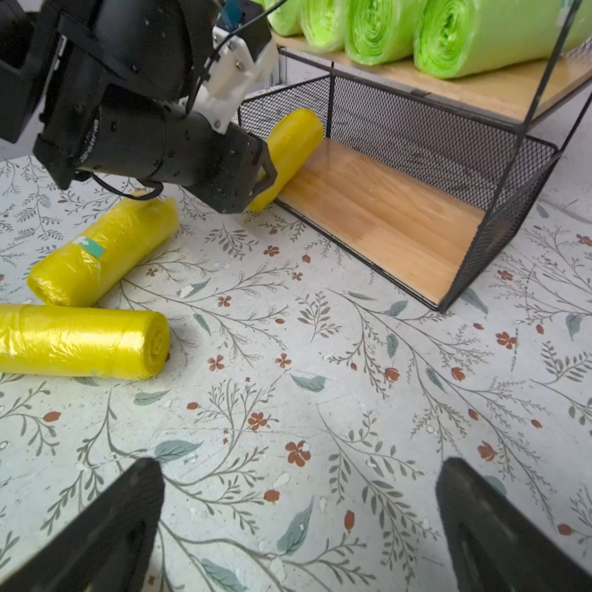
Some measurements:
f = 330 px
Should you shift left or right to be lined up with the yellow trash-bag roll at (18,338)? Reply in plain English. In this image, the yellow trash-bag roll at (18,338) sits on the gripper's left.
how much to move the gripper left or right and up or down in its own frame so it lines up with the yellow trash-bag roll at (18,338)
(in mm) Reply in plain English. The sideways and vertical offset from the gripper's axis to the yellow trash-bag roll at (18,338) is 200 mm left and 45 mm down.
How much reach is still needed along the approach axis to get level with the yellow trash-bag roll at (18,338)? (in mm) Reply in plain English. Only counting the approach direction, the yellow trash-bag roll at (18,338) is forward of the fingertip plane by 130 mm.
